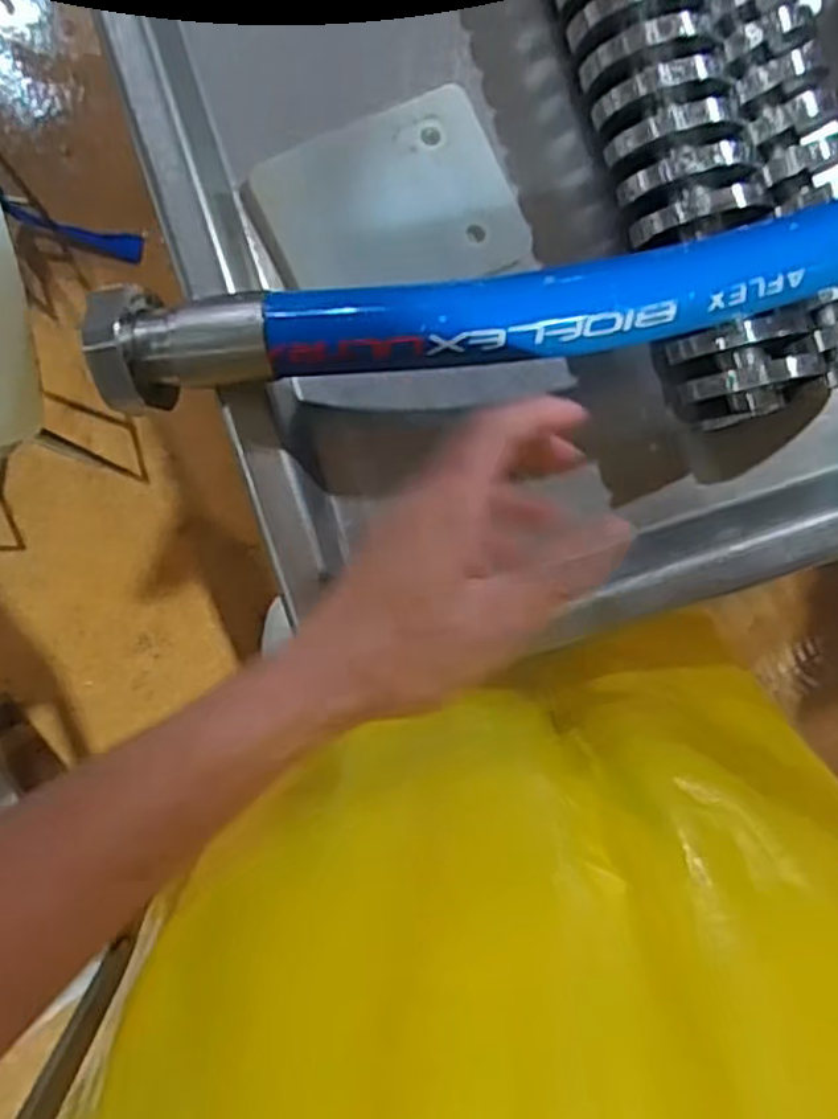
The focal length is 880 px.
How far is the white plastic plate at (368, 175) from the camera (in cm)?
52.5
